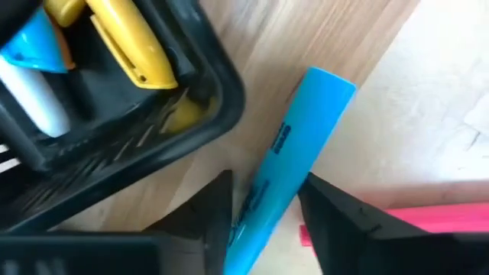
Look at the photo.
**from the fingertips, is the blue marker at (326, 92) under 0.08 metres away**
yes

